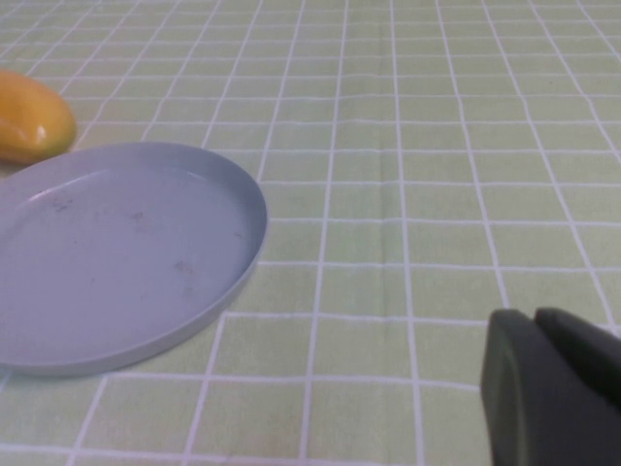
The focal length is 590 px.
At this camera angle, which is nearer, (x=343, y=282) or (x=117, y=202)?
(x=343, y=282)

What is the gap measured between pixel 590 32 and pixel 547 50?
0.062m

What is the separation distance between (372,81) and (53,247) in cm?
29.2

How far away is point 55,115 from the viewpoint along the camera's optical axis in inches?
16.48

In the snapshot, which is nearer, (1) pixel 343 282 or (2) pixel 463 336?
(2) pixel 463 336

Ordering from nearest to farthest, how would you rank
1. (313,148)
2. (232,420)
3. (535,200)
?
(232,420)
(535,200)
(313,148)

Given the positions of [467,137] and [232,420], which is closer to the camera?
[232,420]

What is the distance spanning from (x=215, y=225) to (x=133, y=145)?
98 mm

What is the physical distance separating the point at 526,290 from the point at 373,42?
33.4cm

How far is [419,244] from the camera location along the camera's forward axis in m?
0.349

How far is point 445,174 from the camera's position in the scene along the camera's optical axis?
40.0cm

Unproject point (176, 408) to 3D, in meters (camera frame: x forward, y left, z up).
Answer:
(0.272, 0.061, -0.075)

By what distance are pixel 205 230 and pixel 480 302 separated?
0.166m

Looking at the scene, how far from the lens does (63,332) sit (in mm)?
306

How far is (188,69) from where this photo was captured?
21.15 inches

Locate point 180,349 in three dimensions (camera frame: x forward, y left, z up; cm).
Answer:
(29.7, 6.4, -5.2)

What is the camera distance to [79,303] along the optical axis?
0.321 metres

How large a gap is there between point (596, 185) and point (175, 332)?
11.01 inches

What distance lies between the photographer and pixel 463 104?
46.9cm

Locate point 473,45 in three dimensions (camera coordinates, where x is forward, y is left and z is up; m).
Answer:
(0.549, -0.153, 0.186)

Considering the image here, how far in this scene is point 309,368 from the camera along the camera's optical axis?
11.21 inches

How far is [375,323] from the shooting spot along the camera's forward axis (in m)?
0.304

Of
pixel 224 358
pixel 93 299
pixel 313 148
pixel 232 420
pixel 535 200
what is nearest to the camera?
pixel 232 420
